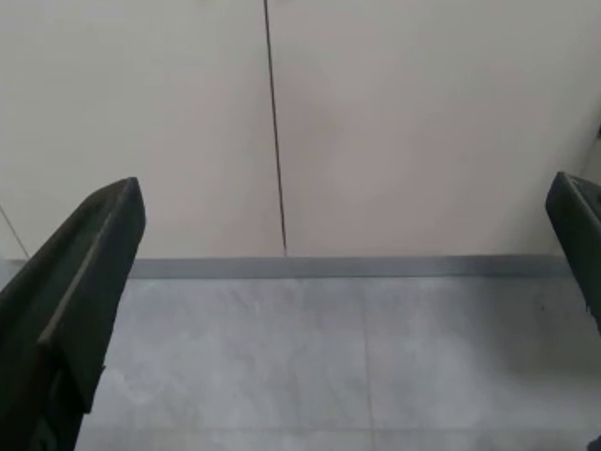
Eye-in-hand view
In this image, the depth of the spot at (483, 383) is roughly 82.7cm.
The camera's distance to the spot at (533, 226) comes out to 81.8cm.
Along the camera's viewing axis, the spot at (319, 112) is 67.1cm out.
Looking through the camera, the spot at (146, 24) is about 58.6cm away.
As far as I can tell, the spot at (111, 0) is 56.8cm from the camera.
